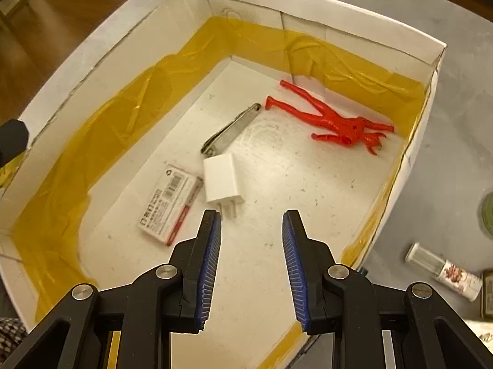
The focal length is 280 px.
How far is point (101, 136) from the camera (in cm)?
23.2
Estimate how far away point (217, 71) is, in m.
0.32
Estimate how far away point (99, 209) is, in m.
0.27
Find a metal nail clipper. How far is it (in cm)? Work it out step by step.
Position in the image: (231, 133)
Edge pixels: (203, 157), (258, 103)
Apparent size = sqrt((258 - 203)**2 + (157 - 103)**2) = 77 px
Physical size ~ 7.8 cm
Depth = focal length * physical size / apparent size = 280 * 7.8 / 77 = 28.4 cm
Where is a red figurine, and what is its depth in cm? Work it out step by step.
Position in the image: (336, 122)
Edge pixels: (267, 96), (381, 144)
Apparent size = sqrt((381 - 267)**2 + (144 - 96)**2) = 124 px
Physical size ~ 12.0 cm
Depth = focal length * physical size / apparent size = 280 * 12.0 / 124 = 27.1 cm
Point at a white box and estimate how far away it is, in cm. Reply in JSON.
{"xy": [325, 1], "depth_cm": 17.3}
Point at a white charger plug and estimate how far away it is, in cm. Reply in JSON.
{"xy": [223, 183], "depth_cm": 24.1}
